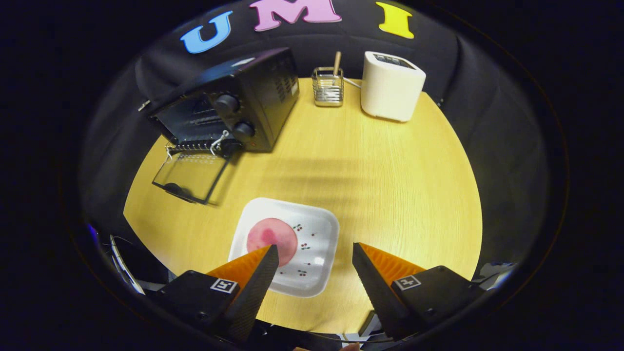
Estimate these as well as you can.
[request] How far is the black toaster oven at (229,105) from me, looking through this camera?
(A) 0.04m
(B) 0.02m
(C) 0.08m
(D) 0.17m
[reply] (D) 0.17m
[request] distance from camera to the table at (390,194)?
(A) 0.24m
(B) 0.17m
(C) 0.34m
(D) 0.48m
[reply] (A) 0.24m
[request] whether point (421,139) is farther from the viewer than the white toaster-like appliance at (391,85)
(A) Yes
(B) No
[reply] (A) Yes
